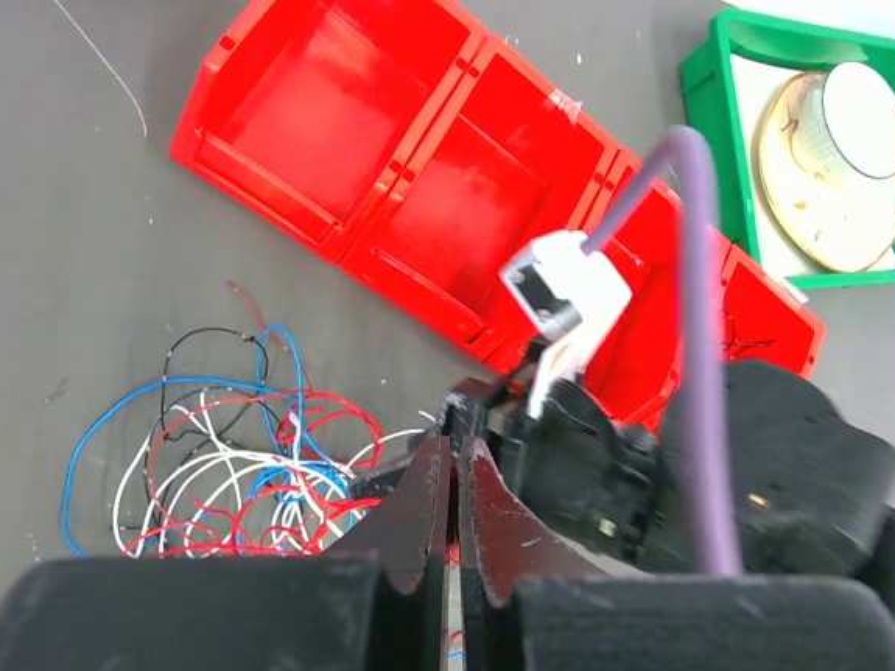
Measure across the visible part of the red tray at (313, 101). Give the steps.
Real size ≈ 12.0 cm
Edges: (231, 27), (415, 147)
Apparent size = sqrt((415 - 231)^2 + (147 - 27)^2) = 220 px
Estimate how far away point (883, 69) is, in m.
0.641
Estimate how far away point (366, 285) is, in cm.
43.8
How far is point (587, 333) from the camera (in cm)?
26.5
